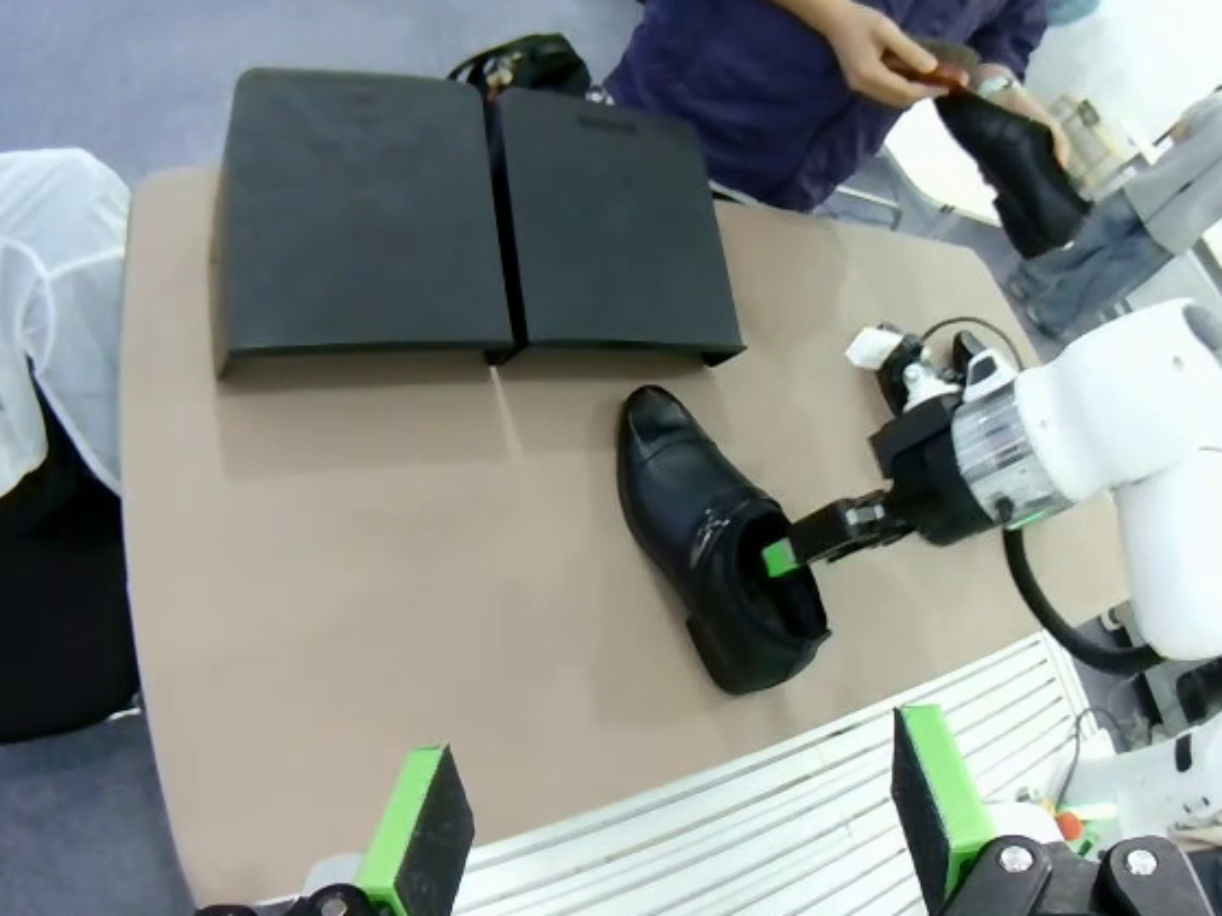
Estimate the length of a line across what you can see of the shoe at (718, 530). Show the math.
True size ≈ 10.2 cm
Endpoints: (657, 565), (773, 500)
Apparent size = √((773 − 657)² + (565 − 500)²) = 133 px
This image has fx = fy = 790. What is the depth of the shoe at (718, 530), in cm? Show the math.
Depth = focal length × true size / apparent size = 790 × 10.2 / 133 = 60.6 cm
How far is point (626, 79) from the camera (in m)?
0.907
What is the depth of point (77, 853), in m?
0.971
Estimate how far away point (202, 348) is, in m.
0.515
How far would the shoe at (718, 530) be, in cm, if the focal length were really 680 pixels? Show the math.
Depth = focal length × true size / apparent size = 680 × 10.2 / 133 = 52.2 cm
